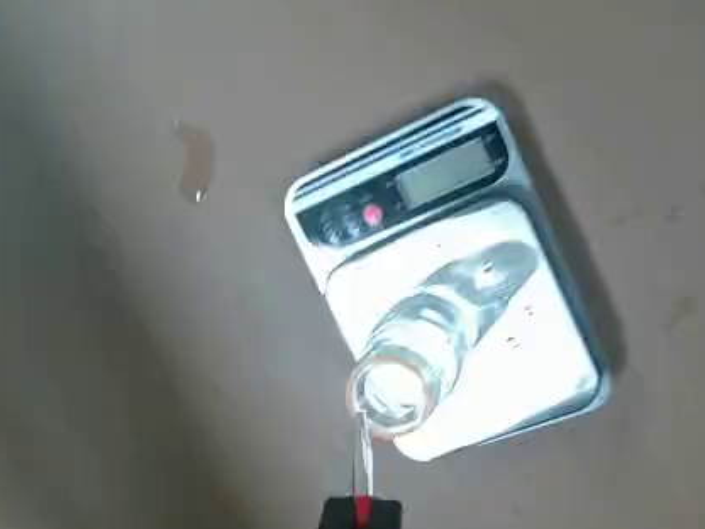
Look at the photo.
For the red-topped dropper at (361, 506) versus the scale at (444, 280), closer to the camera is the red-topped dropper.
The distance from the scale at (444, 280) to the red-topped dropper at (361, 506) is 261 mm.
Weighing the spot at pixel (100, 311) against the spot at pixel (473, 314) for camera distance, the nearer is the spot at pixel (473, 314).
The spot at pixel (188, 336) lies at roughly 495 mm from the camera.
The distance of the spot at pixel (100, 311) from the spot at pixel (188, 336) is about 75 mm.
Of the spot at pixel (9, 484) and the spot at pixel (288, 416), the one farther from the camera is the spot at pixel (9, 484).
